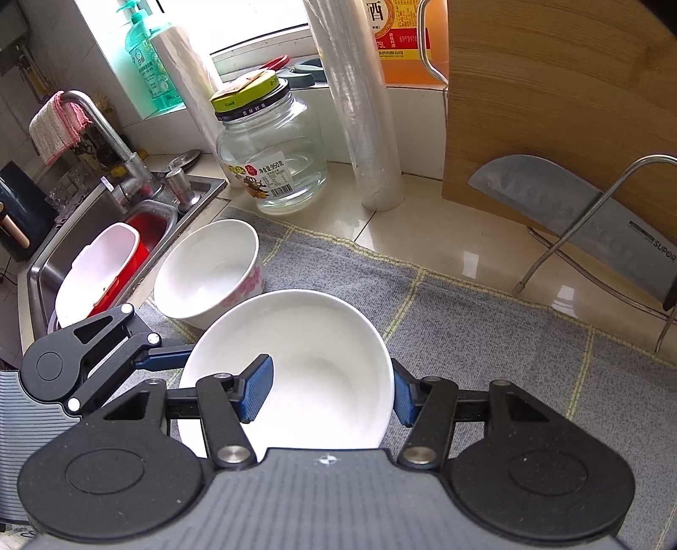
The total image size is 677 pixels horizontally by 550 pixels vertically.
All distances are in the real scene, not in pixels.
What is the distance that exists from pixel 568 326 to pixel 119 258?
646 millimetres

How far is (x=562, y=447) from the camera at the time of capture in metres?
0.05

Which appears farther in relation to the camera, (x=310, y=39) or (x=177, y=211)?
(x=177, y=211)

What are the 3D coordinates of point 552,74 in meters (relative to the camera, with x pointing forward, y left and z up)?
(0.117, -0.134, 0.128)

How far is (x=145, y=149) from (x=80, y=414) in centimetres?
80.0

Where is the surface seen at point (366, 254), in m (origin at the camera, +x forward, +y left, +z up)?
(0.278, -0.035, 0.032)

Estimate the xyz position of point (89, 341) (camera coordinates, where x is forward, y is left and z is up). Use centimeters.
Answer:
(13.9, 13.4, -2.9)

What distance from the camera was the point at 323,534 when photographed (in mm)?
37

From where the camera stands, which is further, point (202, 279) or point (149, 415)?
point (202, 279)

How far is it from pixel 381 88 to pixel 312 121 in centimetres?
10.0

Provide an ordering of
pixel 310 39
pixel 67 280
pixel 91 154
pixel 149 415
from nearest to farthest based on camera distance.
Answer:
1. pixel 149 415
2. pixel 310 39
3. pixel 67 280
4. pixel 91 154

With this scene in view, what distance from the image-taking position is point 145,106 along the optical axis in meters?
0.54

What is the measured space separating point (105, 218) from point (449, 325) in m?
0.90

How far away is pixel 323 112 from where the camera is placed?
323 millimetres

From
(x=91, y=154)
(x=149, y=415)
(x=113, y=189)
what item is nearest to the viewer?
(x=149, y=415)

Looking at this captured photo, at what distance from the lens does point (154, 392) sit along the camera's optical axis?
7.7 cm

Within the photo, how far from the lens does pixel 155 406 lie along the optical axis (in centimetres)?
7.0

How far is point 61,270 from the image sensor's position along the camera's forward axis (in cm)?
64.8

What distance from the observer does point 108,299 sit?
1.178ft

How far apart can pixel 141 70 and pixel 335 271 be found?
617 mm

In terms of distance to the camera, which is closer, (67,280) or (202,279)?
(202,279)

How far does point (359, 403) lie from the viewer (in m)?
0.14

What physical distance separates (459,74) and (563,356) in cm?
20.9
